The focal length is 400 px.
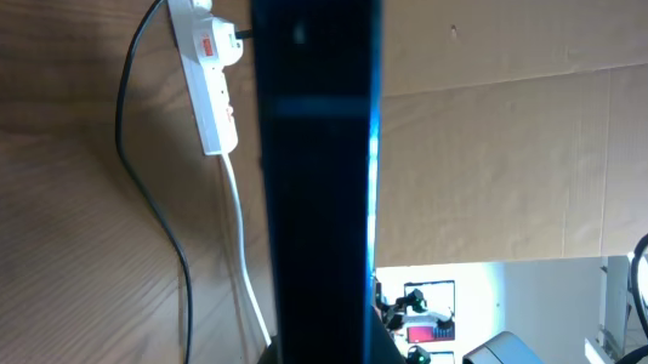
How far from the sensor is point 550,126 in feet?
2.609

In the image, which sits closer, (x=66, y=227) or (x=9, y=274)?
(x=9, y=274)

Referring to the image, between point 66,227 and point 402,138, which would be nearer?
point 66,227

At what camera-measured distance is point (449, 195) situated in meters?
0.881

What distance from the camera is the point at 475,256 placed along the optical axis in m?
0.906

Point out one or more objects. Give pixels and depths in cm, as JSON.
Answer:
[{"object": "cardboard wall", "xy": [530, 111], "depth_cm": 79.6}]

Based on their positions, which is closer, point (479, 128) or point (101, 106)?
point (101, 106)

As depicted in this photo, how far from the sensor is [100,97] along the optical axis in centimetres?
31.7

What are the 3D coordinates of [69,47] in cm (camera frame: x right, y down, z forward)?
(-18.4, -9.7, 29.2)

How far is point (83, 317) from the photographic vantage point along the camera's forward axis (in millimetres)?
279

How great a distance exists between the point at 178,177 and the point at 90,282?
5.93 inches

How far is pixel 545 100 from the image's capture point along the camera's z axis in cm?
78.4

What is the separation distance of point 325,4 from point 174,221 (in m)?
0.393

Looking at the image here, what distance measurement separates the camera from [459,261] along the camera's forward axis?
0.917 meters

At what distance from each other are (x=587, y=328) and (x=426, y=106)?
348.2 cm

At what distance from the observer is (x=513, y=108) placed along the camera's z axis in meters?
0.801

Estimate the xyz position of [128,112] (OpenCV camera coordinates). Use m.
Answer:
(-0.170, -0.060, 0.348)

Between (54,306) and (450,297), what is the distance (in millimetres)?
3061
